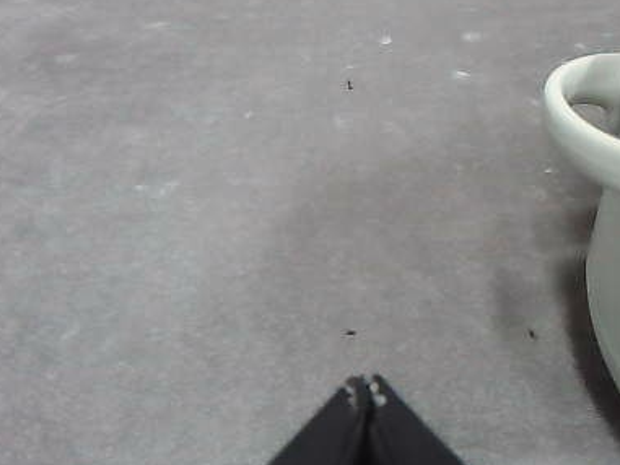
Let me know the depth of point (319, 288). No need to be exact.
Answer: Looks like 33 centimeters.
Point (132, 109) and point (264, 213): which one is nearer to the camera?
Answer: Point (264, 213) is closer.
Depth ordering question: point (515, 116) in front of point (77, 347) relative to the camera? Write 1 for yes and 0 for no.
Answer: 0
